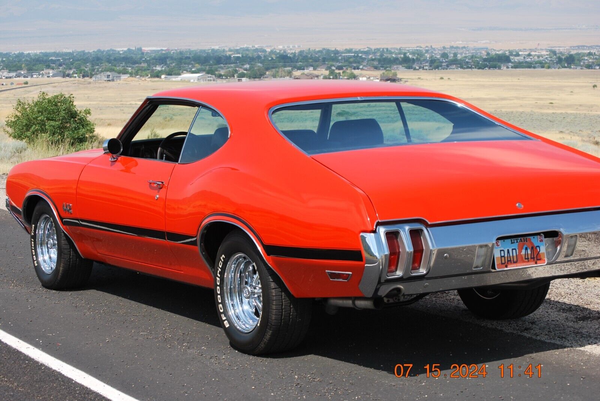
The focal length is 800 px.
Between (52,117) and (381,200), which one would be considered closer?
(381,200)

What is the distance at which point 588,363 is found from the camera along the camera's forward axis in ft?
14.7

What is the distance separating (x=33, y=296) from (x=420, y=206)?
3711mm

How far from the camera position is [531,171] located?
4.35 m

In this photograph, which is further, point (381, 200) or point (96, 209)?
point (96, 209)

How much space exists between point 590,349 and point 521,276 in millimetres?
963

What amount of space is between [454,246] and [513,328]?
1.58 meters

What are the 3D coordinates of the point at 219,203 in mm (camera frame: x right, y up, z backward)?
(-470, -17, -4660)

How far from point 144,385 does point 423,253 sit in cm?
164

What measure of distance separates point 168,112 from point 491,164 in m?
42.9

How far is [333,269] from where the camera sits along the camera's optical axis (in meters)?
4.02

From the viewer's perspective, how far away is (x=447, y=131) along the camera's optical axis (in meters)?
5.18

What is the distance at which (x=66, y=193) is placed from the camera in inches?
242

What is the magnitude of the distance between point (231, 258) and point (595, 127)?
49.3 m

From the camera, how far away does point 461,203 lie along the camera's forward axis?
13.2 ft

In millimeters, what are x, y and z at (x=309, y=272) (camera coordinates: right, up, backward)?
(52, -371, -4156)

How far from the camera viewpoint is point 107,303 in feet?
20.1

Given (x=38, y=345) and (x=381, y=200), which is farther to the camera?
(x=38, y=345)

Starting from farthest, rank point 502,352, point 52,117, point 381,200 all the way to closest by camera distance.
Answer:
point 52,117 > point 502,352 > point 381,200

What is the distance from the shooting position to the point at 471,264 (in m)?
4.00

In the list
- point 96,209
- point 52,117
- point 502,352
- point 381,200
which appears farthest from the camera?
point 52,117

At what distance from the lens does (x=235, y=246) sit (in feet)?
15.1

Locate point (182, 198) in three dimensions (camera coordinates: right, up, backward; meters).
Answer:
(-0.73, 0.01, -4.97)
